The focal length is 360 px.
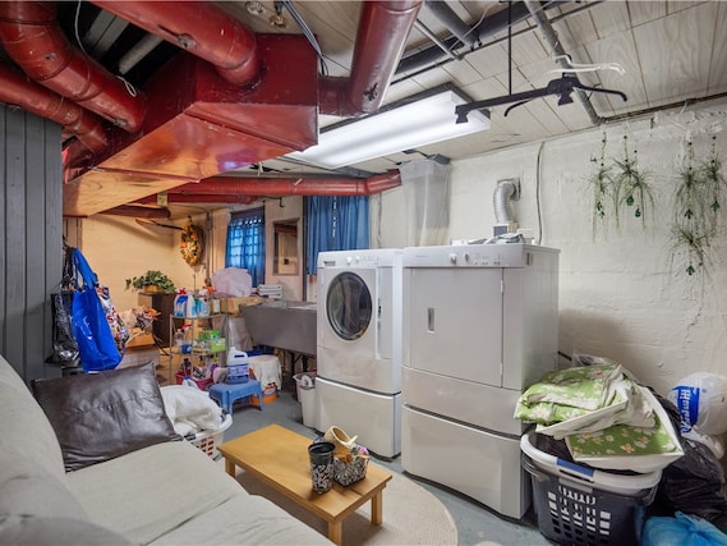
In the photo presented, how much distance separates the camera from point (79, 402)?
1.79 m

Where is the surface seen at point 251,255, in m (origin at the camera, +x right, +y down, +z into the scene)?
(-1.65, -0.26, 5.38)

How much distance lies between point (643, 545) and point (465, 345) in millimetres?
1214

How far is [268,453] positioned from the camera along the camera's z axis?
2103 mm

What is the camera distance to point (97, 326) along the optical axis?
2136 mm

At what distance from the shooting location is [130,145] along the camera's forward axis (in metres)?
2.00

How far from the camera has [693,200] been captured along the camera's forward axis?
7.56ft

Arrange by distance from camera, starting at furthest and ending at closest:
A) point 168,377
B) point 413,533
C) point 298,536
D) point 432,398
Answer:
1. point 168,377
2. point 432,398
3. point 413,533
4. point 298,536

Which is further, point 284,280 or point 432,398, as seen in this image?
point 284,280

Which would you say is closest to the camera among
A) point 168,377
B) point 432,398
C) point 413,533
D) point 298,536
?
point 298,536

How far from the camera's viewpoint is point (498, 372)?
212cm

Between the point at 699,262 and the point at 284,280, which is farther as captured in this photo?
the point at 284,280

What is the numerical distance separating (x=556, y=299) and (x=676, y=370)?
2.77ft

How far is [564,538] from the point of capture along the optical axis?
1865mm

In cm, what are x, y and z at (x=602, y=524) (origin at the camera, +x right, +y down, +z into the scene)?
(115, 121, 174)

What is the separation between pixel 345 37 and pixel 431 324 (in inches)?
66.4

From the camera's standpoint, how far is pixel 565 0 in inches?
54.2

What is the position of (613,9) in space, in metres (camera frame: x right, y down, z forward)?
(1.01, -1.06, 1.45)

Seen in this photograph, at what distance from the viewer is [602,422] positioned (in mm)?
1731

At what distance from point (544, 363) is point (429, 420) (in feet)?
2.72

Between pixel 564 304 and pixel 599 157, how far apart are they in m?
1.11

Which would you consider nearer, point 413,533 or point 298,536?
point 298,536

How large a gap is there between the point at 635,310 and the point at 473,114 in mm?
1751
